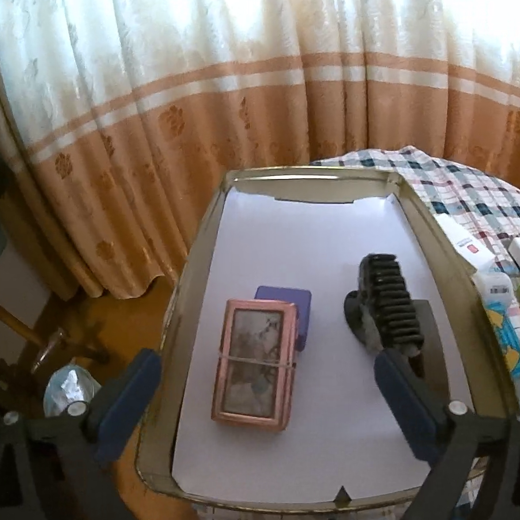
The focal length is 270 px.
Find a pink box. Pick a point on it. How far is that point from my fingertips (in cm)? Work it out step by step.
Where the fingertips would meet: pixel (266, 346), depth ≈ 13.1 cm
Pink box: pixel (256, 363), depth ≈ 14.1 cm
Forward = object depth - fingertip depth = 14.1 - 13.1 = 1.0 cm
Right of the fingertips ≈ -0.6 cm
Down from the fingertips ≈ 1.3 cm
Straight-line distance = √(forward² + right² + down²) = √(1.0² + (-0.6)² + 1.3²) = 1.7 cm
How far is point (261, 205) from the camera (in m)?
0.28
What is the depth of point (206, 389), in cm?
15.8
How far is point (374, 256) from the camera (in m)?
0.17
